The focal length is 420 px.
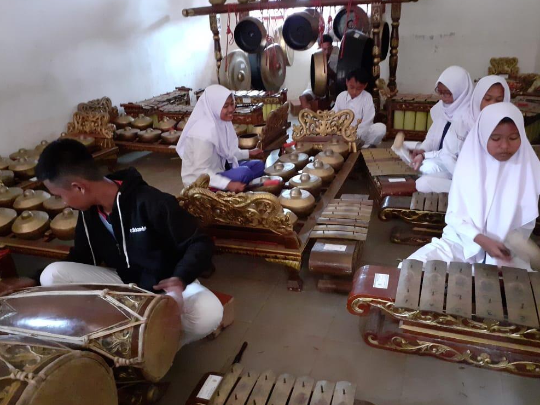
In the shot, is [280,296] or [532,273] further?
[280,296]

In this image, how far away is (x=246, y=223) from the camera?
7.68 ft

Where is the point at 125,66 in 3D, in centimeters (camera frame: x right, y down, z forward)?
(-196, -184, 566)

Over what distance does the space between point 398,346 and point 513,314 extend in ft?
1.73

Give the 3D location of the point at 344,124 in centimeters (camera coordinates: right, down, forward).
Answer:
(67, -70, 373)

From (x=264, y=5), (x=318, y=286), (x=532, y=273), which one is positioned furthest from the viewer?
(x=264, y=5)

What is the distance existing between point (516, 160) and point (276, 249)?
4.10 ft

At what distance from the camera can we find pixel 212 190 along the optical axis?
2.73 meters

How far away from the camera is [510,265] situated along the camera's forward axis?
1.89 m

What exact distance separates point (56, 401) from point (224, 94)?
7.27 feet

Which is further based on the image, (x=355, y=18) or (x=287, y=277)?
(x=355, y=18)

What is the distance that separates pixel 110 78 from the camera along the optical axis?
541 centimetres

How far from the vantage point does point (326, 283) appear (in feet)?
7.60

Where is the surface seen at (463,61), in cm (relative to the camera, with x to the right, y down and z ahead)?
(294, -214, 634)

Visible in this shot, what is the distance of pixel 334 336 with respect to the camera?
79.4 inches

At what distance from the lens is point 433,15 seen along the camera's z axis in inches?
249

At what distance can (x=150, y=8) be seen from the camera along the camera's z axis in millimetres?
6131

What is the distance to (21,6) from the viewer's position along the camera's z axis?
4.17m

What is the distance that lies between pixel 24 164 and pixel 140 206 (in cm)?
237

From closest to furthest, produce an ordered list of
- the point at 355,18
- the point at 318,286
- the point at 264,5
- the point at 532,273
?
the point at 532,273
the point at 318,286
the point at 264,5
the point at 355,18

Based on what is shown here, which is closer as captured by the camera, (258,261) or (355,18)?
(258,261)

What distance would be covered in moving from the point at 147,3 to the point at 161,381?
19.0 feet

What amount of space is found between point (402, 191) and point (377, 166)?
0.45 metres
